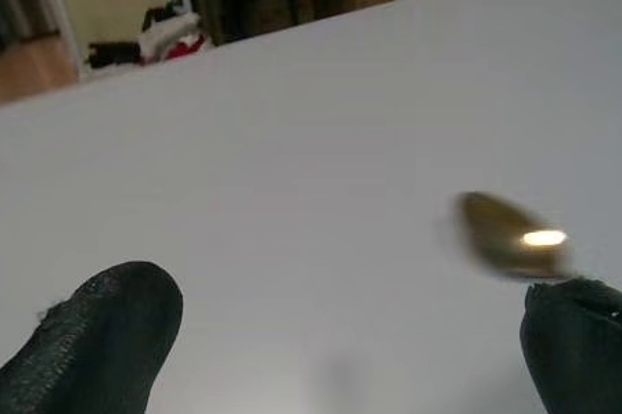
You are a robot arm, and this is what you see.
I need the width of the spoon bowl. Round it.
Answer:
approximately 3 centimetres
What's the physical length of the spoon bowl? Round it.
Answer:
approximately 6 centimetres
Please report the distance between the lens and the spoon bowl. Round it.
Answer:
approximately 24 centimetres
